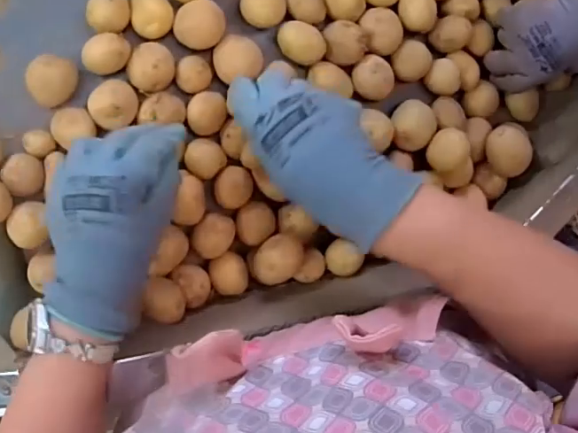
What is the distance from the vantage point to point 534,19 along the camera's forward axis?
18.73 inches

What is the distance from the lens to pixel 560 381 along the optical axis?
0.363 meters

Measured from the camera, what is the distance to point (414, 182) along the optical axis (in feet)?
1.232

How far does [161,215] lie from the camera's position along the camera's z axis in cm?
40.4

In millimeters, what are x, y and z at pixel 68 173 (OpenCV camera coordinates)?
(-156, -33, 364)

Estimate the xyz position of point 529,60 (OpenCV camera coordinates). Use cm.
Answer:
(24.9, -15.7, 49.7)

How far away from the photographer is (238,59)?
0.467 meters

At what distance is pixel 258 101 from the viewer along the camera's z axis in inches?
15.98

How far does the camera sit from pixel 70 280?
1.158 feet

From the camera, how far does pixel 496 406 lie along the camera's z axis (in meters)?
0.253

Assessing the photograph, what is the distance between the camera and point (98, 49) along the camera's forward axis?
0.439 meters
